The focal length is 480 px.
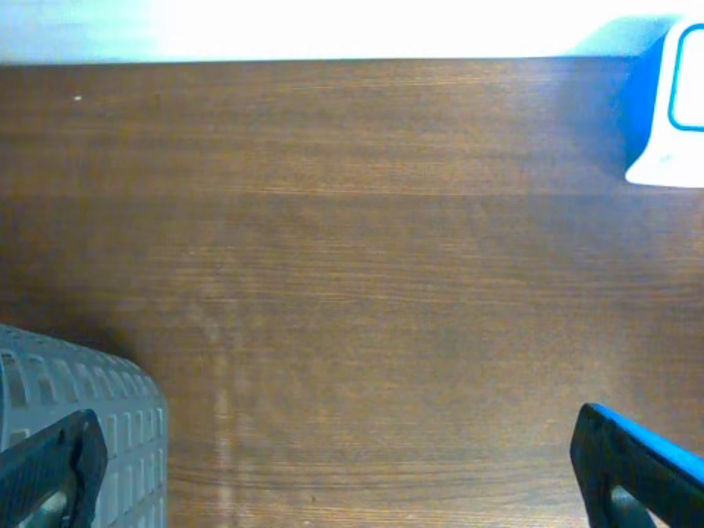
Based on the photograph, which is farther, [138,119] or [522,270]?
[138,119]

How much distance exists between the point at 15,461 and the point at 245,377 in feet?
1.216

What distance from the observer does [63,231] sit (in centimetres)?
46.7

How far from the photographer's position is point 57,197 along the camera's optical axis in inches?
18.71

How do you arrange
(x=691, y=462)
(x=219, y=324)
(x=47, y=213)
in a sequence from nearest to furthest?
(x=691, y=462), (x=219, y=324), (x=47, y=213)

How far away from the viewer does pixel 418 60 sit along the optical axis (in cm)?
49.8

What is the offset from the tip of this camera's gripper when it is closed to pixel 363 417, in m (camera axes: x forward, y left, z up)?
(0.326, -0.013, -0.102)

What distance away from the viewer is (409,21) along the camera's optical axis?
45.3cm

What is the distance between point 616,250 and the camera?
45.0 cm

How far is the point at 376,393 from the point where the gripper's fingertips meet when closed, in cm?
34.1

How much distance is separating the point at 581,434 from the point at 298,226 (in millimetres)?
389

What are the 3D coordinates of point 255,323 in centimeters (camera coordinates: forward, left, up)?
(44.3, 9.0, -5.5)

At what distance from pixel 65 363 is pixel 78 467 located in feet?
0.733

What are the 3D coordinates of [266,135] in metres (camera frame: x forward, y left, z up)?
(0.484, 0.088, 0.131)

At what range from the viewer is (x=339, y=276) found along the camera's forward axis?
0.450 meters

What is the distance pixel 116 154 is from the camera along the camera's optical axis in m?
0.484

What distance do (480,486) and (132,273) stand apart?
1.222ft

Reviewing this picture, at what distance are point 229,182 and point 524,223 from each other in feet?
0.952

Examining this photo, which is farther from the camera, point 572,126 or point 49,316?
point 572,126

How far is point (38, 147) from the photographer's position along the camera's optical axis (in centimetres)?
48.8

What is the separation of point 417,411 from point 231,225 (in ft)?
0.811

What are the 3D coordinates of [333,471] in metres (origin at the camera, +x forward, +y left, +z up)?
(0.412, 0.016, -0.180)

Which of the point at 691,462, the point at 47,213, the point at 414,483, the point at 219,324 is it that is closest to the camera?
the point at 691,462

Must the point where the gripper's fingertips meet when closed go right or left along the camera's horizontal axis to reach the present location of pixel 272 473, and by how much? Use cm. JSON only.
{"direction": "left", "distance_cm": 6.7}

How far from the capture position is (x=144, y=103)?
0.495 metres

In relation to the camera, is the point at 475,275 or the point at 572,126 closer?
the point at 475,275

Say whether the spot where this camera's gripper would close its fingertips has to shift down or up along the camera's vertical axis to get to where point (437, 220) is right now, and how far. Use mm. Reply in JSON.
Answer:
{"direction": "up", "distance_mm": 76}
